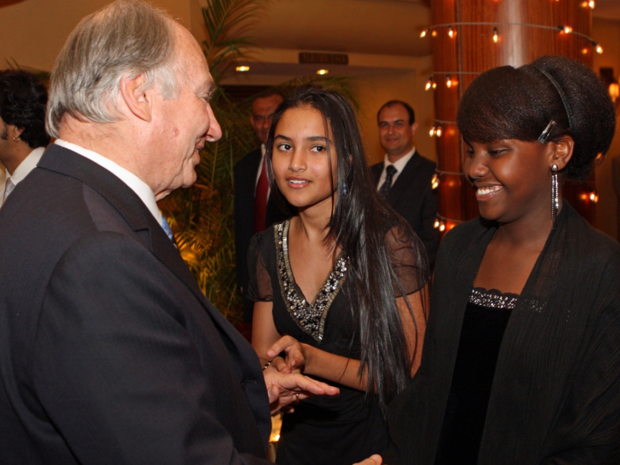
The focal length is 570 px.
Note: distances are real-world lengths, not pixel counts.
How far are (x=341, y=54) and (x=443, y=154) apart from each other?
20.5ft

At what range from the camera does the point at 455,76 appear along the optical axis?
242cm

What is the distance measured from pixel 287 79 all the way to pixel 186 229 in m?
5.81

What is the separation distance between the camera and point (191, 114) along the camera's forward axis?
1161 millimetres

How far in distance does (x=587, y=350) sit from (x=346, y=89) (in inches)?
157

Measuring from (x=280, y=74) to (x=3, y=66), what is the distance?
4710 mm

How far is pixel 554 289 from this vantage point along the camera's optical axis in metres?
1.41

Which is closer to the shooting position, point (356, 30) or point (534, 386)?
point (534, 386)

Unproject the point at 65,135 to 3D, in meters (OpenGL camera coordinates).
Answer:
(-0.46, 0.18, -1.07)

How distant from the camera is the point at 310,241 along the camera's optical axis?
2025 millimetres

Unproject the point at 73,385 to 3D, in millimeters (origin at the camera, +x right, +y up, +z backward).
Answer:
(-341, -221, -817)

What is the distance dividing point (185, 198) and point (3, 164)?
1440 millimetres

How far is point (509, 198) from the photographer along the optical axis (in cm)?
150

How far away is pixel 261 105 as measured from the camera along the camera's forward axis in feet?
14.5

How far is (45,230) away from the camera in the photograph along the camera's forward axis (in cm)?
87

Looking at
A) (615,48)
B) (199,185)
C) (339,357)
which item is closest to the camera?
(339,357)

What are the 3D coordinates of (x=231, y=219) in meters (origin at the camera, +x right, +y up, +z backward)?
(-0.67, 0.11, -4.83)

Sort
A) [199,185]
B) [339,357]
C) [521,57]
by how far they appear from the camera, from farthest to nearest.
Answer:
[199,185], [521,57], [339,357]

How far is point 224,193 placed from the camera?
480 cm

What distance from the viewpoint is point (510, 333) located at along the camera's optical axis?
1.43 m

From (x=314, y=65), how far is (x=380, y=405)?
7.36m

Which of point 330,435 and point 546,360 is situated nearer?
point 546,360

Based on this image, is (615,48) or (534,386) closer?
(534,386)
